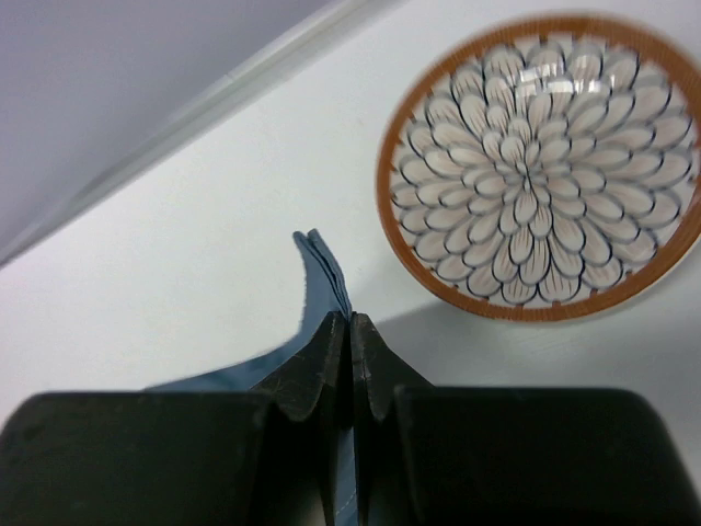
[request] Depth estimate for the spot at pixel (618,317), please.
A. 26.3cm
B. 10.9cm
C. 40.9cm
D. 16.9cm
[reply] A. 26.3cm
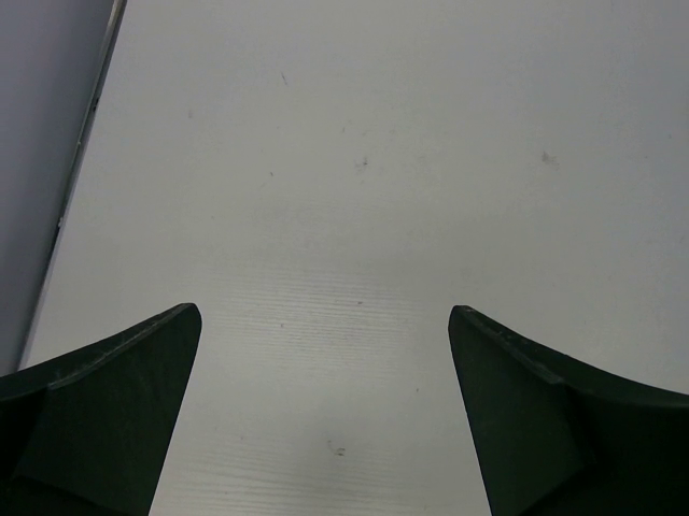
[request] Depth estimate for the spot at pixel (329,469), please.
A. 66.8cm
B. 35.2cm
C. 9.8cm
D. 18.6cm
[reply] B. 35.2cm
